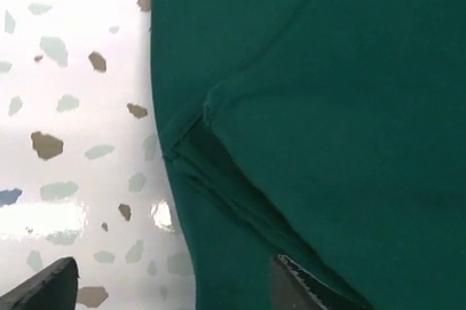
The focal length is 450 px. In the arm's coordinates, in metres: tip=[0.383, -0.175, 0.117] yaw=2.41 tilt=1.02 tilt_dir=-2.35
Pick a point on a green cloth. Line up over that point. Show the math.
Green cloth: at (355, 63)
Going straight down, the gripper lands at: (168, 265)
Offset right in the image ≈ 0.114 m
Offset up in the image ≈ 0.123 m
Image right, in the arm's axes = (cos(yaw), sin(yaw)) = (cos(2.41), sin(2.41)) = (-0.744, 0.668)
Image up, in the arm's axes = (-sin(yaw), cos(yaw)) = (-0.668, -0.744)
Move = offset right × image right + offset up × image up = 0.114 × (-0.744, 0.668) + 0.123 × (-0.668, -0.744) = (-0.167, -0.015) m
Target = tip + move = (0.383, -0.175) + (-0.167, -0.015) = (0.216, -0.190) m
Length of the move = √((-0.167)² + (-0.015)²) = 0.168 m
Already lined up (within 0.02 m)? 0.168 ≥ 0.02, so no
